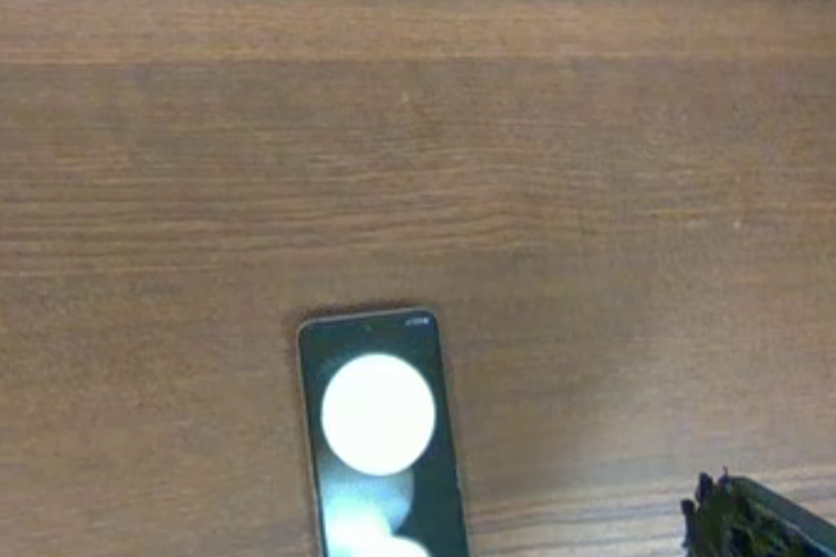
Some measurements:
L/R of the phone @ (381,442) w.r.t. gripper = right
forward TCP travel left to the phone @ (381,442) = 229 mm
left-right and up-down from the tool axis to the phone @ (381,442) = 21 mm to the right, then 187 mm down
